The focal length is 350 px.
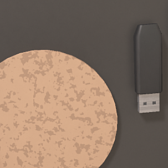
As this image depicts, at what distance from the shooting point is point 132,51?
211 millimetres

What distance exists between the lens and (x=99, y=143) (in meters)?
0.22

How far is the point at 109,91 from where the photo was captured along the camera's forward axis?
0.691ft

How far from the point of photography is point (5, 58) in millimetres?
205

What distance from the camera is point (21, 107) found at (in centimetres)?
20.9

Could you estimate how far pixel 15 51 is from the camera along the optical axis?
0.20 m
